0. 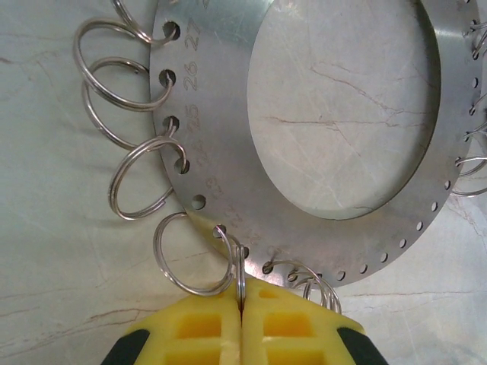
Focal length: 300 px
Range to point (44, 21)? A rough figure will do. 6cm.
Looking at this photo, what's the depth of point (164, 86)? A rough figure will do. 8cm.
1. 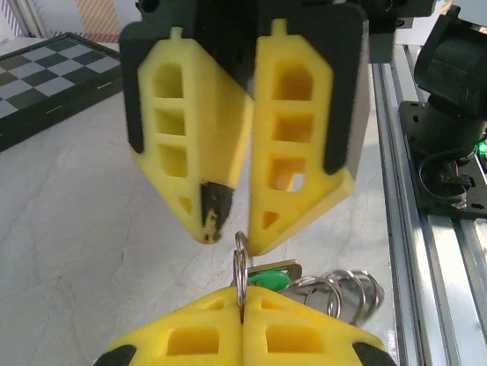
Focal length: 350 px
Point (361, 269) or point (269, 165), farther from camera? Point (361, 269).
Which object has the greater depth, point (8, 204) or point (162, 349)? Point (8, 204).
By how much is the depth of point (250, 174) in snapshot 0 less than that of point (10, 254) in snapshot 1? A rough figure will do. 22cm.
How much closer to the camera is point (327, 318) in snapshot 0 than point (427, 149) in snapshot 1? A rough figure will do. 31cm.
